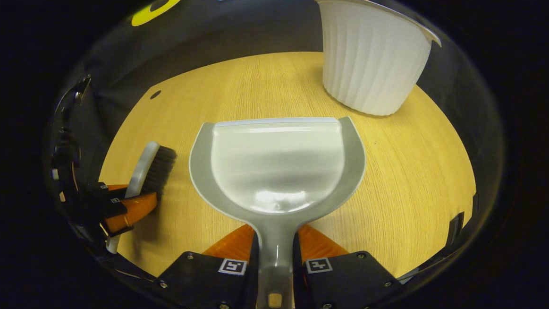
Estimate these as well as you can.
The camera is separated from the spot at pixel 356,148 by 15.9 centimetres.
Of the grey dustpan seen at 277,171 and the spot at pixel 232,213, nearest the camera position is the spot at pixel 232,213.
The spot at pixel 260,123 lies at roughly 19.0 centimetres from the camera.
Along the camera's viewing axis, the spot at pixel 213,141 is 19.0 centimetres out.
The spot at pixel 244,114 appears at a camera distance of 26.6 centimetres.
The spot at pixel 342,148 is at a depth of 17.8 centimetres.
From the viewpoint of this photo, the spot at pixel 355,213 is 16.2 centimetres away.
